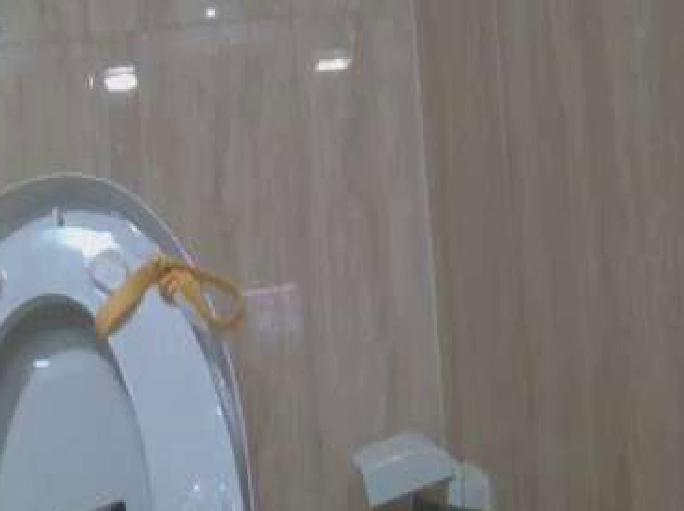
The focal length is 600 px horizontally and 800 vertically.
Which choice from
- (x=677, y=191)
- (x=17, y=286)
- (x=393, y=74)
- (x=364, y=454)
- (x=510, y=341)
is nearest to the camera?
(x=677, y=191)

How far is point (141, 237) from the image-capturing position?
603mm

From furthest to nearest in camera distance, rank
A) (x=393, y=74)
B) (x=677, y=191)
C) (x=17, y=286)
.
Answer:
(x=393, y=74) > (x=17, y=286) > (x=677, y=191)

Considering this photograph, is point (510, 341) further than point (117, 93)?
No

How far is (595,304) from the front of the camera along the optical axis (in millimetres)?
552

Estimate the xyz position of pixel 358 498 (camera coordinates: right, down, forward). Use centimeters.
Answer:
(2.5, 27.1, 89.3)

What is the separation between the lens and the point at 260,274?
90.0 centimetres

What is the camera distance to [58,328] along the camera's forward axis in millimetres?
586

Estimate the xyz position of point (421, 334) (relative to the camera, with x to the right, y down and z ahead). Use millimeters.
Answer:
(117, 90, 930)

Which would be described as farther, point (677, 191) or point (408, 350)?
point (408, 350)

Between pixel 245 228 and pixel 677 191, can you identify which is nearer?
pixel 677 191

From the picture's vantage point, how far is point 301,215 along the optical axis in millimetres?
917

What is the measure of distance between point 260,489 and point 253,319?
189 mm

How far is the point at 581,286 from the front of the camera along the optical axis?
57.3cm

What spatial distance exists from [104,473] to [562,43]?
527 mm

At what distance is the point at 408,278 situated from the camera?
0.935 meters

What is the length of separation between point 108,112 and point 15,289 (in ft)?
1.173

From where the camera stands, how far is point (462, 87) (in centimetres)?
81.3

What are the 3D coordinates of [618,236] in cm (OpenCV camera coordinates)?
(21.6, -1.0, 52.2)

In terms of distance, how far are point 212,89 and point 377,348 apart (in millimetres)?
379

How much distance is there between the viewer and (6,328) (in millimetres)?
559

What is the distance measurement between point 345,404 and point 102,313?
0.433 metres

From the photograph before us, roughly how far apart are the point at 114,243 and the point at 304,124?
0.398 meters
